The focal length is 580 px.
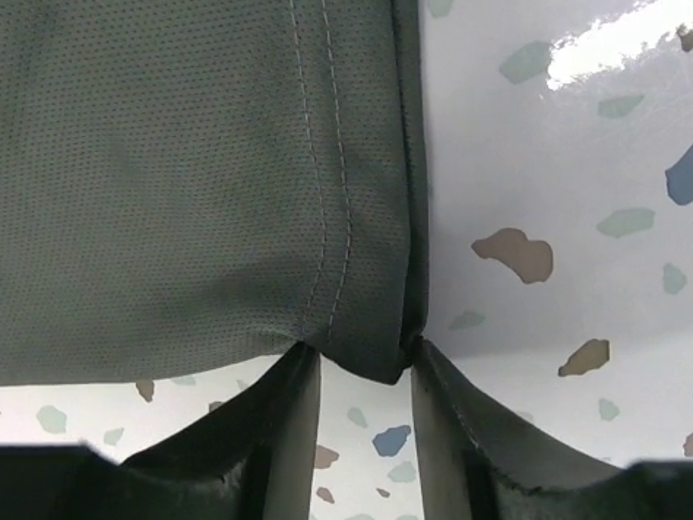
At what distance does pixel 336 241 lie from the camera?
133mm

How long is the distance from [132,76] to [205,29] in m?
0.020

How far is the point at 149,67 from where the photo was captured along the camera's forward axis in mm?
120

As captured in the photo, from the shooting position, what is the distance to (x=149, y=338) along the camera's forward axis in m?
0.159

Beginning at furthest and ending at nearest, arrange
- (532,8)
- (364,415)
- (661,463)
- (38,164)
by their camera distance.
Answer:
1. (364,415)
2. (38,164)
3. (532,8)
4. (661,463)

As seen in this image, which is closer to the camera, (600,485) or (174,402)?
(600,485)

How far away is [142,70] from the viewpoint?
0.121 meters

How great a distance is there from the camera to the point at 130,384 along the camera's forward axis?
0.579ft

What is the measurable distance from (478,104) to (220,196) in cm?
6.1

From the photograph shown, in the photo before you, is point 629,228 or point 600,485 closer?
point 600,485

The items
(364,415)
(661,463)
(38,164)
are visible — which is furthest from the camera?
(364,415)

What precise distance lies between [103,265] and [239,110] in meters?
0.058

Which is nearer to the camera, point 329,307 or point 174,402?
point 329,307

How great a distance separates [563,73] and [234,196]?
74mm

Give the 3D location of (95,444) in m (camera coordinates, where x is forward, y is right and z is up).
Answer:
(0.195, -0.085, -0.063)

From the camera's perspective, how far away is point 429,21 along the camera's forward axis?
0.110 m

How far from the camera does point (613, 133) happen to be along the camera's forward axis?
0.114 meters

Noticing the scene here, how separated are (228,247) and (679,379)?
11.8 cm

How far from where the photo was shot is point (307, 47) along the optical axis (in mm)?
113

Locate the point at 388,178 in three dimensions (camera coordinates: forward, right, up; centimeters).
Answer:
(12.4, 0.9, 1.7)

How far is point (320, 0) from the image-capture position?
0.108m

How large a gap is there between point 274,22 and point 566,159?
6.5cm

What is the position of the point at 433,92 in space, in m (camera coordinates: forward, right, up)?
(0.116, 0.018, 0.034)
